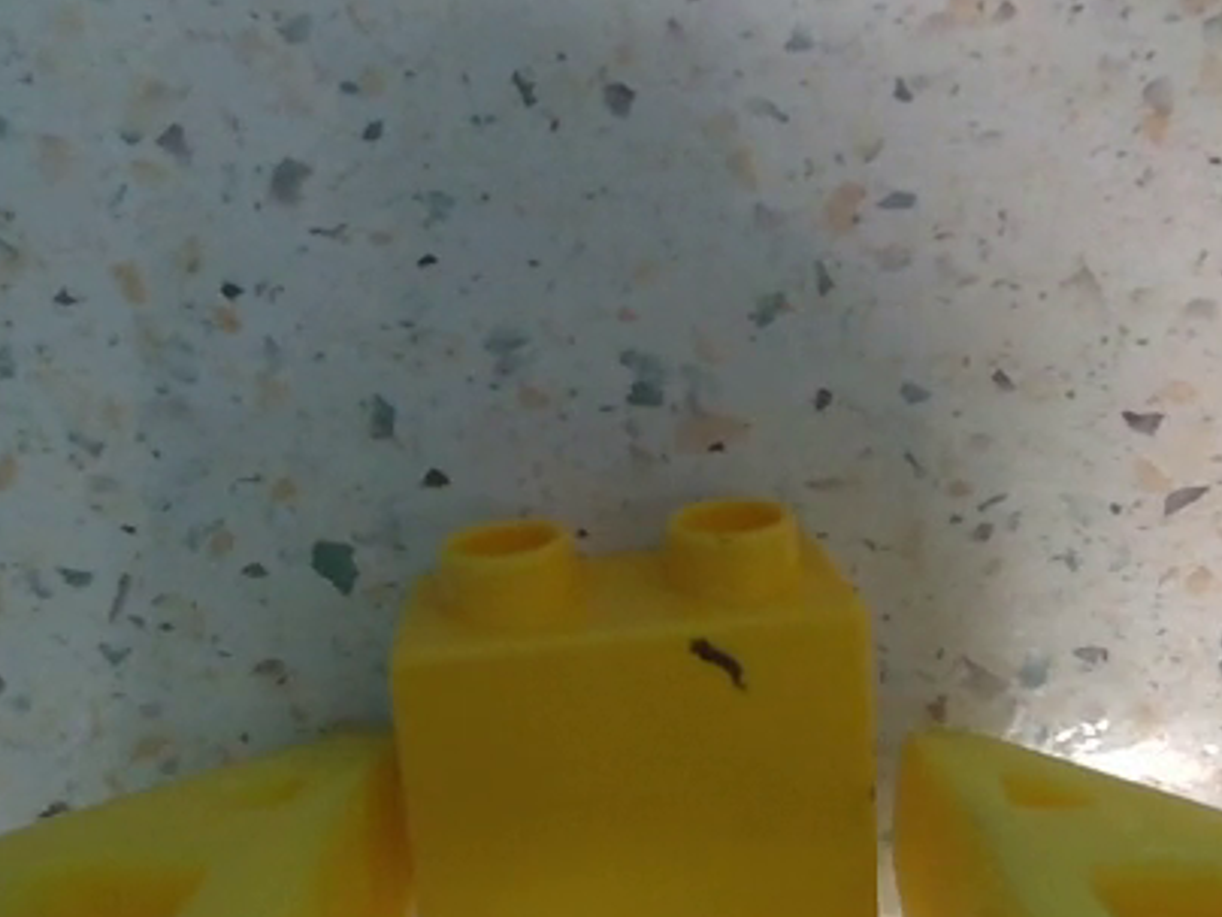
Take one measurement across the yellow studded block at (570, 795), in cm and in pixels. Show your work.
Physical size ≈ 3.1 cm
Edge pixels: (405, 799), (874, 789)
Apparent size = sqrt((874 - 405)^2 + (799 - 789)^2) = 469 px
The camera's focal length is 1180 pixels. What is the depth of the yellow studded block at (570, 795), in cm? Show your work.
Depth = focal length * physical size / apparent size = 1180 * 3.1 / 469 = 7.8 cm
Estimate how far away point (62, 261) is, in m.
0.083
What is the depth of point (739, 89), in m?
0.085
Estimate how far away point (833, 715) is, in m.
0.078
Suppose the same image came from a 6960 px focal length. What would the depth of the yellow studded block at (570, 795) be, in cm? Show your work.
Depth = focal length * physical size / apparent size = 6960 * 3.1 / 469 = 46.0 cm
